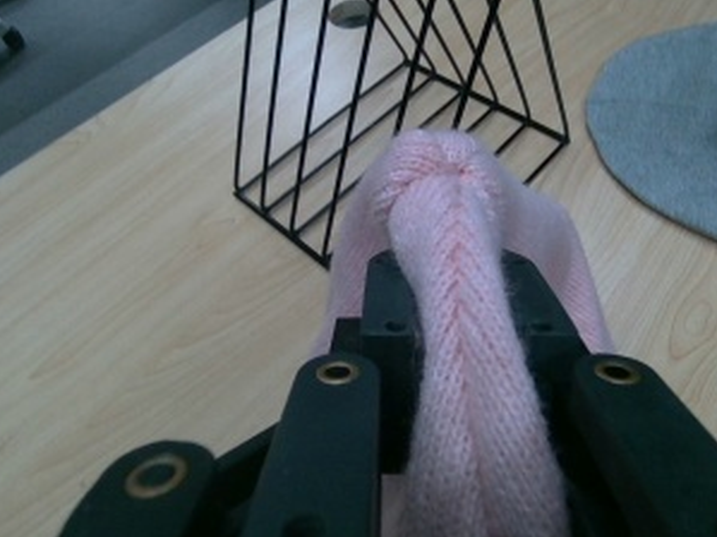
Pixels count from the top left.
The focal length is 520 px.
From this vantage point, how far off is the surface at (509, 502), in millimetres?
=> 71 mm
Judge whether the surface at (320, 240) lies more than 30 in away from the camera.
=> No
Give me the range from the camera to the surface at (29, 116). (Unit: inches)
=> 56.7 in
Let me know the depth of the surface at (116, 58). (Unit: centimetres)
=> 153.6 cm
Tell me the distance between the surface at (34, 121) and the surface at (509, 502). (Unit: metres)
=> 1.666 m
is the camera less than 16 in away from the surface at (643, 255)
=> Yes
